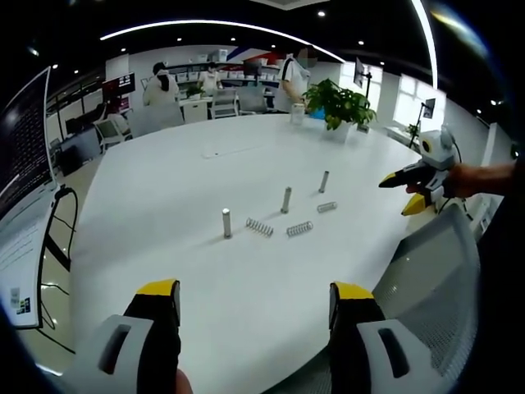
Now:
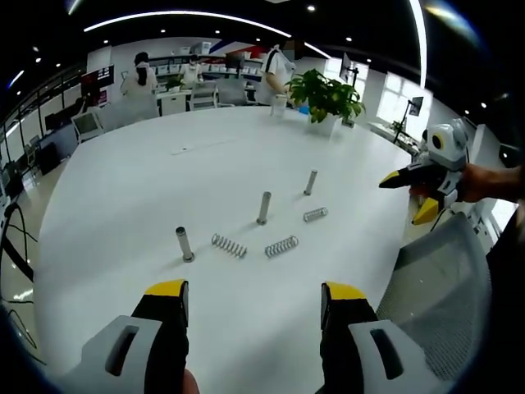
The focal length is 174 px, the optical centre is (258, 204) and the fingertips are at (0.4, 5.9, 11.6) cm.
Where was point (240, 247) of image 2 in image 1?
[268, 228]
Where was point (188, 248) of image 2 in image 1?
[229, 227]
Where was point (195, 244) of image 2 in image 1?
[233, 225]
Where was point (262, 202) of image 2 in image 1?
[285, 195]
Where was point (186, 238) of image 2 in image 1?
[229, 218]
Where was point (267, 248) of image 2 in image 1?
[289, 229]
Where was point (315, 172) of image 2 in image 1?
[327, 172]
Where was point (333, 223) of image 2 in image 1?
[342, 215]
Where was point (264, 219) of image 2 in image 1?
[286, 209]
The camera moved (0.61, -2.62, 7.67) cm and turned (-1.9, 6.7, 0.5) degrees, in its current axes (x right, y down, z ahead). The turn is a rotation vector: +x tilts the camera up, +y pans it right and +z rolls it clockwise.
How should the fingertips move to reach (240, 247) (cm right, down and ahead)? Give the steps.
Same point in image 1: (268, 228)
Lens distortion: small
With the camera's turn undone = (268, 228) rotated by (1.9, -6.7, -0.5) degrees = (248, 222)
Disparity in y = 222 - 247 = -25 px
Pixels from centre = 222 - 204 = 18 px
Depth = (focal length · move down - pixels from centre · move ahead) / disparity = (174 · (-2.62) - 18 · 7.67) / (-25) = (-455.88 - 138.06) / (-25) = -593.94 / (-25) = 23.8 cm
Right of the camera = (x - centre x) · depth / focal length = (240 - 258) · 23.8 / 174 = -2.5 cm
Down from the camera = (y - centre y) · depth / focal length = (247 - 204) · 23.8 / 174 = 5.9 cm
From the fingertips = (right, down, depth) - fingertips = (-2.5, 5.9, 23.8) - (0.4, 5.9, 11.6) = (-2.9, 0.0, 12.2) cm
Would the fingertips close on that exact spot? no
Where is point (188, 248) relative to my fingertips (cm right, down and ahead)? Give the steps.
Same point in image 1: (229, 227)
Lens distortion: too large to triangulate
Depth ≈ 19.6 cm
Right of the camera ≈ -8.6 cm
Down from the camera ≈ 5.3 cm
From the fingertips = (right, down, depth) - fingertips = (-8.6, 5.3, 19.6) - (0.4, 5.9, 11.6) = (-9.0, -0.6, 8.0) cm
Would the fingertips close on that exact spot? no
